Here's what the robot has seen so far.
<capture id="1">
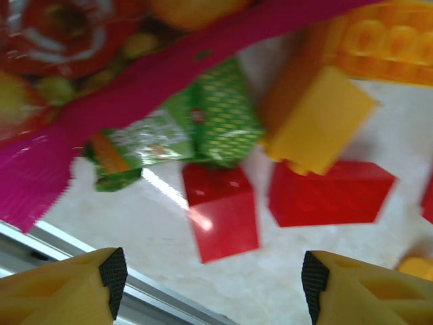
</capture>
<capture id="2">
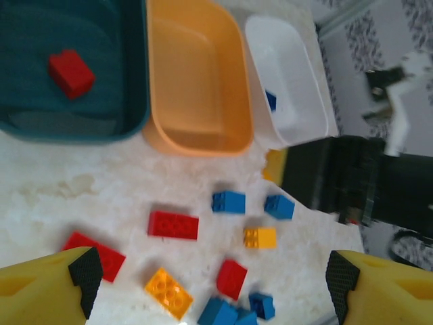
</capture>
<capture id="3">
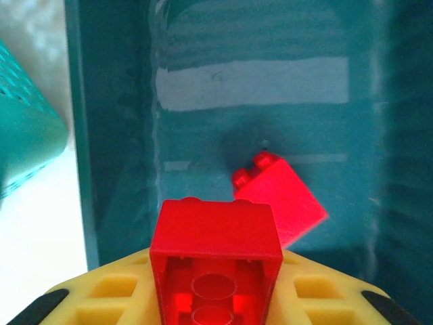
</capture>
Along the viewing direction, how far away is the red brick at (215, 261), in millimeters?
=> approx. 65 millimeters
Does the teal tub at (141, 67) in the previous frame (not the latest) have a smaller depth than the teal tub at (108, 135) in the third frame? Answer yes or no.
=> no
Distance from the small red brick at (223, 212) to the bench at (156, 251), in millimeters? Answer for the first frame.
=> approx. 68 millimeters
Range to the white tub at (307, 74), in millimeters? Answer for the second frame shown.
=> approx. 530 millimeters
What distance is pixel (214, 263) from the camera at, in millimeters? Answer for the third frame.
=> approx. 65 millimeters
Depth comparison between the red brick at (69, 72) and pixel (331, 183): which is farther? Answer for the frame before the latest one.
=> the red brick at (69, 72)
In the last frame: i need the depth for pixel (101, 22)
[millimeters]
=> approx. 114 millimeters
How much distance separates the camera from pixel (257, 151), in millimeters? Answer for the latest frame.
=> approx. 165 millimeters
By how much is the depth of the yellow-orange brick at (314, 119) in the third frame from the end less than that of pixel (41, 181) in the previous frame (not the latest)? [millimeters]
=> 185 millimeters
